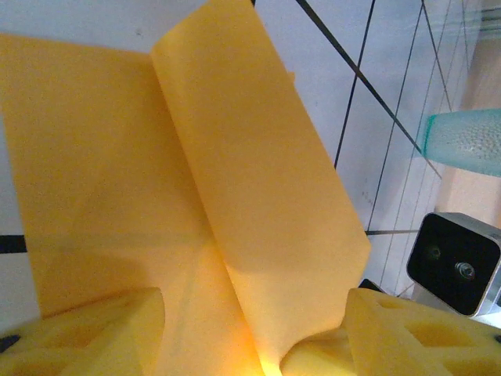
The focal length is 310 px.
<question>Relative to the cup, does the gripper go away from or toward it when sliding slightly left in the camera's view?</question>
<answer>away from</answer>
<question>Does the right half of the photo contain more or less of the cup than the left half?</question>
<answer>more</answer>
